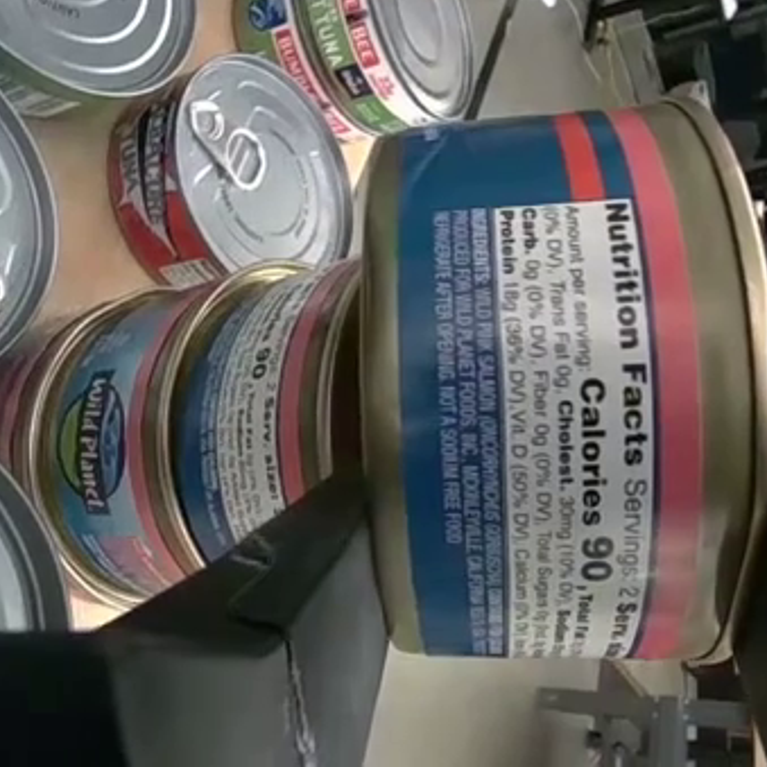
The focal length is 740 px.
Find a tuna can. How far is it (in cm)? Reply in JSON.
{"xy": [571, 335], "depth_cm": 8.2}
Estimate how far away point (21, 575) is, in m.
0.104
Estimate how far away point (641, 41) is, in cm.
484.3
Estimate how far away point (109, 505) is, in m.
0.151
